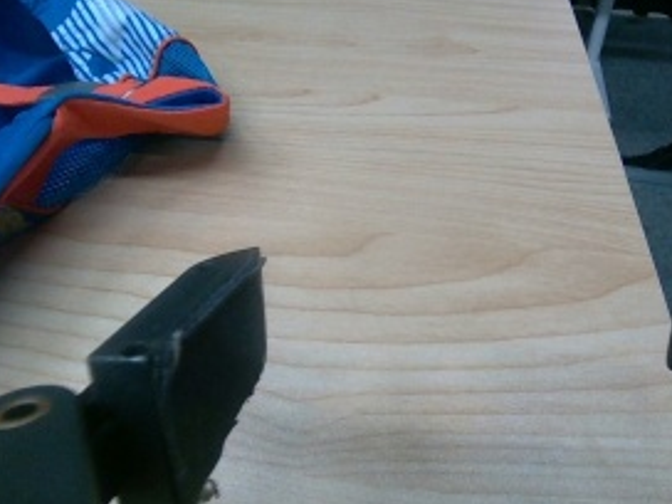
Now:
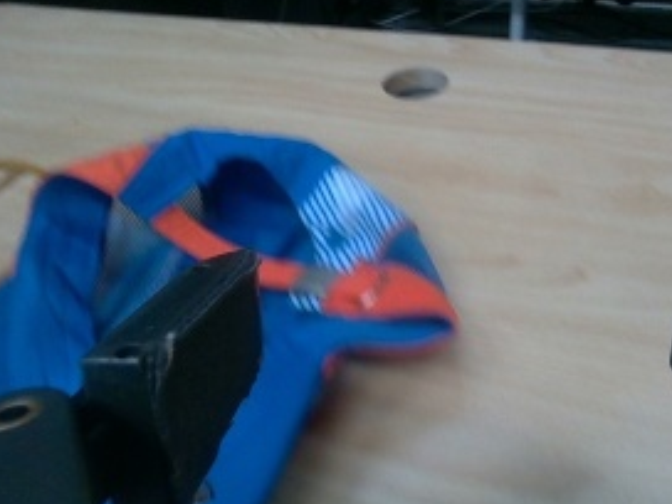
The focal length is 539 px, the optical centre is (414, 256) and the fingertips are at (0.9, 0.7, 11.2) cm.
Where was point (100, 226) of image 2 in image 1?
out of view
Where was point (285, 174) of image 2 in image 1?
out of view
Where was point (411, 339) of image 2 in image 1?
[172, 110]
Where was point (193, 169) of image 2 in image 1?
out of view
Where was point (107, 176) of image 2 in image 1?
out of view
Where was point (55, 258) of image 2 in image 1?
out of view
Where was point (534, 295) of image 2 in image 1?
[328, 113]
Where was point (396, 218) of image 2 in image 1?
[168, 32]
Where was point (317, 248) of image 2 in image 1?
[76, 73]
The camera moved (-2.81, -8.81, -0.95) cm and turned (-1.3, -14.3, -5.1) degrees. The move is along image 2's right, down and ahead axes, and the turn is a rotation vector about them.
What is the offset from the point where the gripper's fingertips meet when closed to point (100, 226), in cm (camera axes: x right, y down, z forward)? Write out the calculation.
In image 1: out of view, so can't triangulate
Depth ≈ 26.0 cm
Right of the camera ≈ -15.3 cm
Down from the camera ≈ -1.5 cm
From the fingertips = (right, down, depth) − fingertips = (-15.3, -1.5, 26.0) − (0.9, 0.7, 11.2) = (-16.2, -2.2, 14.8) cm
Between the fingers? no
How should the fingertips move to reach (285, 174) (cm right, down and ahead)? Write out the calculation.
In image 1: out of view, so can't triangulate
Depth ≈ 26.4 cm
Right of the camera = (x − centre x) × depth / focal length = (285 − 414) × 26.4 / 539 = -6.3 cm
Down from the camera = (y − centre y) × depth / focal length = (174 − 256) × 26.4 / 539 = -4.0 cm
From the fingertips = (right, down, depth) − fingertips = (-6.3, -4.0, 26.4) − (0.9, 0.7, 11.2) = (-7.2, -4.7, 15.2) cm
Between the fingers? no
